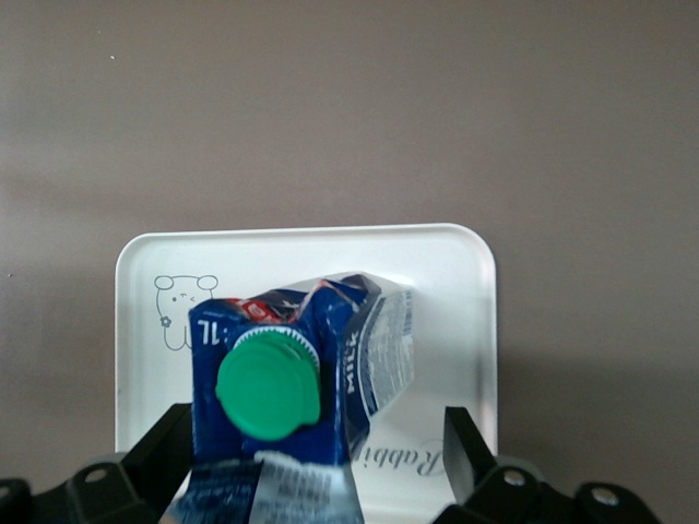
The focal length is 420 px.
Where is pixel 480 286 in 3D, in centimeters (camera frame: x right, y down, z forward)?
(9.1, 1.6, 30.2)

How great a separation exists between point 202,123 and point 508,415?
0.334 m

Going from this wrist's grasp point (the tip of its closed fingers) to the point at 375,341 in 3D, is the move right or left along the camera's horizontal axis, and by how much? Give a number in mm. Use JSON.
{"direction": "right", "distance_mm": 20}

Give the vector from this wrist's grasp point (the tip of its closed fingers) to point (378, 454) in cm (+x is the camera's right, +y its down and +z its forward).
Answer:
(3.0, 8.3, 15.0)

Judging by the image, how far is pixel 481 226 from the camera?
307mm

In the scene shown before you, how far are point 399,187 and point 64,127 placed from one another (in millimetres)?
316

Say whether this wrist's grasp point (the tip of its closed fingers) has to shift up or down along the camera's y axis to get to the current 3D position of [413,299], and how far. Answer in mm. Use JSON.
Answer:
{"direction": "up", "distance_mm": 33}

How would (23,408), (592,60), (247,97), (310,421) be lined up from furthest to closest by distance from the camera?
(23,408)
(247,97)
(592,60)
(310,421)

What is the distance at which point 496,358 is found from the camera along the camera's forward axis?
29.7 centimetres

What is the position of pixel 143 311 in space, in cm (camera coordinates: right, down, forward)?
(-18.0, 4.1, 36.2)

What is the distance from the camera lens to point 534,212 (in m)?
0.299

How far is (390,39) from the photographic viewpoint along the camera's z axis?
0.325 metres

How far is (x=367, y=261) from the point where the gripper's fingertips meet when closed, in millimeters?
170

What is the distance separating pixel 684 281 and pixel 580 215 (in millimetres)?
78

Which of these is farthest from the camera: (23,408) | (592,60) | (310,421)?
(23,408)

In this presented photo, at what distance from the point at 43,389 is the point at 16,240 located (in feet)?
0.464

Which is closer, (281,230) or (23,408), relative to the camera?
(281,230)

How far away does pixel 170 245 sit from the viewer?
357 millimetres

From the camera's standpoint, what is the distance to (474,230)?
0.307m

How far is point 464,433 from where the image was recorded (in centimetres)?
13.0

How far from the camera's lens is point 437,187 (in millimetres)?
314

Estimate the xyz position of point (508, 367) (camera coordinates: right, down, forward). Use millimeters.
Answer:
(111, 74, 300)

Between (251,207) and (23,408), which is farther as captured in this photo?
(23,408)

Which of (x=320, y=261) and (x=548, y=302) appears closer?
(x=548, y=302)

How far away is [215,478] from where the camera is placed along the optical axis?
13.3cm

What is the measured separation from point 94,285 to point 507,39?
39.6 cm

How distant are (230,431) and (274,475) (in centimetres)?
1.9
